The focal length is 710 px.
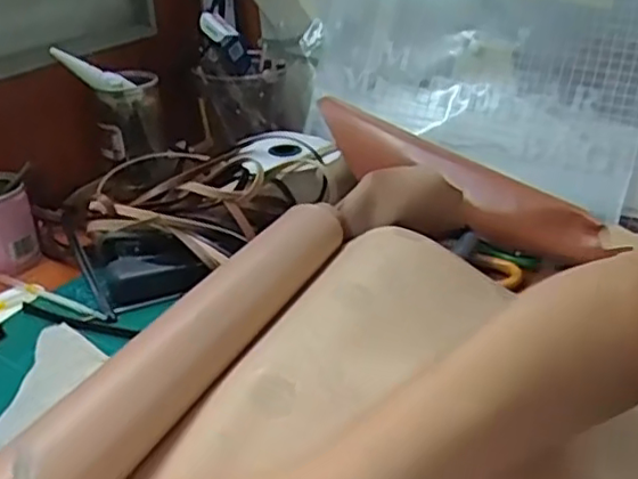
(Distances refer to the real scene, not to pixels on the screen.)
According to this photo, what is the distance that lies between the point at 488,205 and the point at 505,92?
0.517 ft

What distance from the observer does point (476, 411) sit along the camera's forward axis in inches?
11.74

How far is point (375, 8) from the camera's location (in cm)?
72.1

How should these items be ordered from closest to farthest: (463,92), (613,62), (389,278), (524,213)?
(389,278) < (524,213) < (613,62) < (463,92)

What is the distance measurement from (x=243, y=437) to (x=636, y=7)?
506mm

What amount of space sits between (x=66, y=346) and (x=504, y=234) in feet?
1.115

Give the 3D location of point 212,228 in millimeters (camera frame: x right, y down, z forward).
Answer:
(-86, -9, 570)

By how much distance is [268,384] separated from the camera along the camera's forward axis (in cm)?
41.2

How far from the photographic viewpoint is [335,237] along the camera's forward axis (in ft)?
1.838

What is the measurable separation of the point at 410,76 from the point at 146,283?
33.8 centimetres

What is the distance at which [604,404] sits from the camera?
0.333 meters

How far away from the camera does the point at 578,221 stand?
1.750 feet

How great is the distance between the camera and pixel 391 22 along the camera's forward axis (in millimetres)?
708

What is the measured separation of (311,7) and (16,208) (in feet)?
1.266

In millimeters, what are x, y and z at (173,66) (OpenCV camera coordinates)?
(-159, -189, 775)

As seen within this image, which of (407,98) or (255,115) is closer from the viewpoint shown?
(407,98)

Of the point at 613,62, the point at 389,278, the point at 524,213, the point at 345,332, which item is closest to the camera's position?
the point at 345,332

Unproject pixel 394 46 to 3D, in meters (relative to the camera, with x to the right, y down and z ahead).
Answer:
(0.076, -0.193, 0.704)

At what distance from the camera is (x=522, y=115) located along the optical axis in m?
0.649

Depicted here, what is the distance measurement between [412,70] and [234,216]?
0.254 meters

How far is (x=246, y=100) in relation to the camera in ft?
2.530

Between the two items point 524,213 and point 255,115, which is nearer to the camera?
point 524,213
